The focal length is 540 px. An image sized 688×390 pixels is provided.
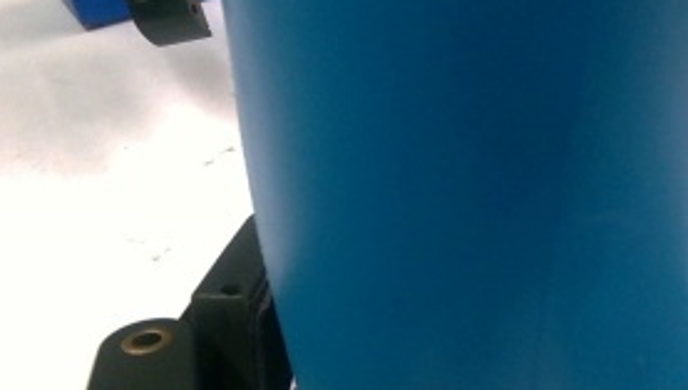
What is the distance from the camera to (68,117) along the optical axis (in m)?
0.32

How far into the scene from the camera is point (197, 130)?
0.29m

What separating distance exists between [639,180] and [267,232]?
0.04 metres

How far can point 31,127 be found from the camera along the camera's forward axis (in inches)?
12.60

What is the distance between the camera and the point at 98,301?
208 mm

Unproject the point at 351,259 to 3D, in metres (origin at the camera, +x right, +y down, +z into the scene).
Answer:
(0.001, 0.007, 0.056)

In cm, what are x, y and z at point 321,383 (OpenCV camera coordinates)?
(-0.3, 2.4, 6.9)

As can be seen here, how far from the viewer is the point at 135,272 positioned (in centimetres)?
21.8

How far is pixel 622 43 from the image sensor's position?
40mm

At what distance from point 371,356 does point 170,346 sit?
1.13 inches

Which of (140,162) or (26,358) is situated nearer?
(26,358)

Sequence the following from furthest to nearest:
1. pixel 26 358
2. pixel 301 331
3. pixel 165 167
pixel 165 167 → pixel 26 358 → pixel 301 331

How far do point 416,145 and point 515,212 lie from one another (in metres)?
0.01

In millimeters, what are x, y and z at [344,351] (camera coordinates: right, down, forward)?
(0, 18, 63)

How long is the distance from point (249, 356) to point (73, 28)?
0.43m

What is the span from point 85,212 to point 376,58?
0.24 metres

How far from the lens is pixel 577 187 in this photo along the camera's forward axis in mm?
46

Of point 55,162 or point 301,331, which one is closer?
point 301,331

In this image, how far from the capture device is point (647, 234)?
4.9 cm

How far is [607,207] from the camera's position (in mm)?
47

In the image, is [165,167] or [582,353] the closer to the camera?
[582,353]

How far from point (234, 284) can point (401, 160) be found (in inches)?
1.61

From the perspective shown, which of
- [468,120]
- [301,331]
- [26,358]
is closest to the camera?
[468,120]
